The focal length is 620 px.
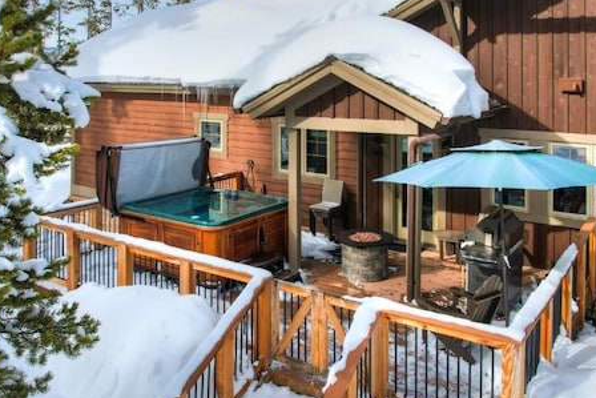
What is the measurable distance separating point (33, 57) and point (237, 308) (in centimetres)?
264

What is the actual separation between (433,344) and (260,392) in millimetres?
1918

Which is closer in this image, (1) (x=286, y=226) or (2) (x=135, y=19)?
(1) (x=286, y=226)

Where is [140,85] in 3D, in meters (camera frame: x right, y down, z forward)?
(-3.33, -2.38, 13.00)

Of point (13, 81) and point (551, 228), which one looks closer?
point (13, 81)

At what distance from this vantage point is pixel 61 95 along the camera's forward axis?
4106mm

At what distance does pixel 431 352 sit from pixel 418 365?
0.34m

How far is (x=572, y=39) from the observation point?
8.15 meters

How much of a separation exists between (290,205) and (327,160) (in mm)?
2391

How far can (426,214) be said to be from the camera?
9835mm

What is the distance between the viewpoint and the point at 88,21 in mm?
38058

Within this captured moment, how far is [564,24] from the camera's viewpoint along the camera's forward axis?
26.9ft

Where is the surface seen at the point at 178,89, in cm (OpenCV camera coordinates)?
(-240, -220, 1245)

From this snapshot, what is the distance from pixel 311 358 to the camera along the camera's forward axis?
568 centimetres

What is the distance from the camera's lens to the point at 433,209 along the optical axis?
9.67 meters

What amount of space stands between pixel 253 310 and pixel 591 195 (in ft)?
16.2

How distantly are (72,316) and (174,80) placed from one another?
8511 millimetres

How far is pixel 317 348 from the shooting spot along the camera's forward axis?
5.61 metres

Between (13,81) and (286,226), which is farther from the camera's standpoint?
(286,226)

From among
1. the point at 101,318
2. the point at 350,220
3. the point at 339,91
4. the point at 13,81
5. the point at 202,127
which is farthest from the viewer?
the point at 202,127

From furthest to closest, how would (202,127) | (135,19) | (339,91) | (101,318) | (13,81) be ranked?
(135,19)
(202,127)
(339,91)
(101,318)
(13,81)

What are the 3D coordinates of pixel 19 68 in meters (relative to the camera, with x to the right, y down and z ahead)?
(-1.78, -0.83, 3.91)

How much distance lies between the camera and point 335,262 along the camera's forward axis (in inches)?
358
